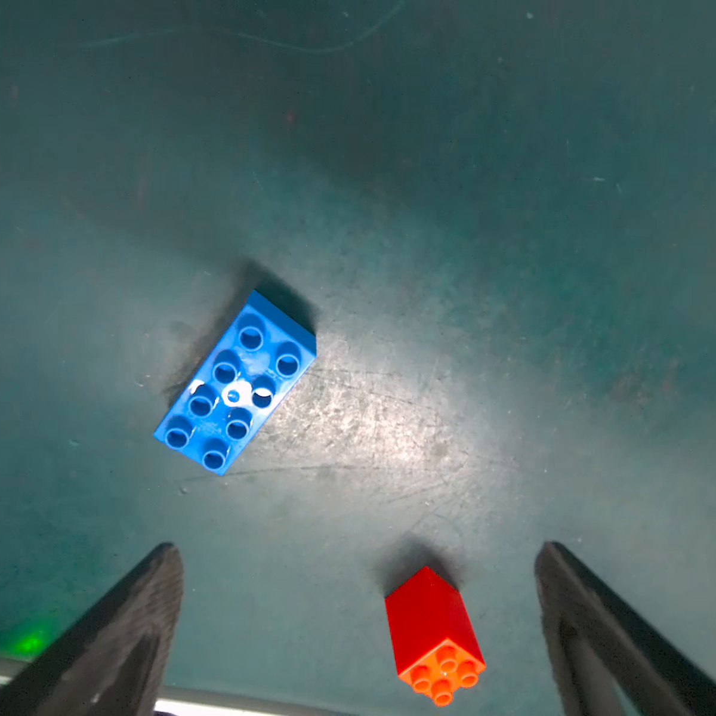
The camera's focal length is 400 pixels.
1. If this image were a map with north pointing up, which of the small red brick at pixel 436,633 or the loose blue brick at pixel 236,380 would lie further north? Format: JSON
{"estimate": "the loose blue brick"}
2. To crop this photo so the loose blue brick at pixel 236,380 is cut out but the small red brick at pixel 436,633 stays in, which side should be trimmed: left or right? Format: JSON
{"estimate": "left"}
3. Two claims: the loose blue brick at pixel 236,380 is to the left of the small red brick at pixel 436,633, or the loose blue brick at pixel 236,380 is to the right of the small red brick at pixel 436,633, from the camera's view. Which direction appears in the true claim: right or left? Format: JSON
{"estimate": "left"}
